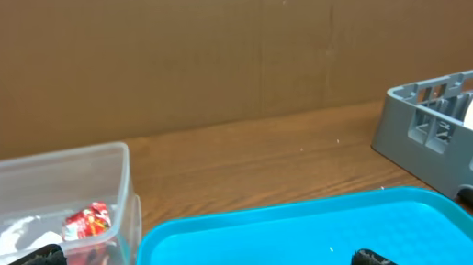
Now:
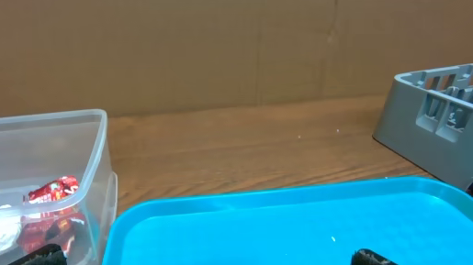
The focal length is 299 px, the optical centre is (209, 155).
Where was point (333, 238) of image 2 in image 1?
[334, 249]
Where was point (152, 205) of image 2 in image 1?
[172, 225]
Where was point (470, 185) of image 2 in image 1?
[458, 193]
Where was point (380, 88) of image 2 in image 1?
[380, 94]
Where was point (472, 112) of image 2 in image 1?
[455, 127]
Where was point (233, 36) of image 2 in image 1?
[236, 58]
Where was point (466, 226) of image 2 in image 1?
[452, 231]
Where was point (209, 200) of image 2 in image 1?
[222, 217]
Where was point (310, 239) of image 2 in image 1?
[312, 250]
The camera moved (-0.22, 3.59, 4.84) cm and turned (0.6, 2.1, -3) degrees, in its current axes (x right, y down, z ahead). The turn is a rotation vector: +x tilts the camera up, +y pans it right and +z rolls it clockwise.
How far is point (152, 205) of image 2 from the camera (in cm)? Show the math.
In image 1: (172, 225)
Lens distortion: small
Without the rotation = (172, 225) rotated by (-0.6, -2.1, 3) degrees = (157, 226)
Disparity in y = 226 - 205 = 21 px
Pixels from centre = 226 - 155 = 71 px
Depth = (focal length * move down - pixels from centre * move ahead) / disparity = (299 * 3.59 - 71 * 4.84) / 21 = (1073.41 - 343.64) / 21 = 729.77 / 21 = 34.8 cm
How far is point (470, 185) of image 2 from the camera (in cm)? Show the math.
In image 1: (458, 193)
Lens distortion: small
Without the rotation = (458, 193) rotated by (-0.6, -2.1, 3) degrees = (438, 207)
Disparity in x = 438 - 470 = -32 px
Pixels from centre = 438 - 209 = 229 px
Depth = (focal length * move right - pixels from centre * move ahead) / disparity = (299 * (-0.22) - 229 * 4.84) / (-32) = (-65.78 - 1108.36) / (-32) = -1174.14 / (-32) = 36.7 cm
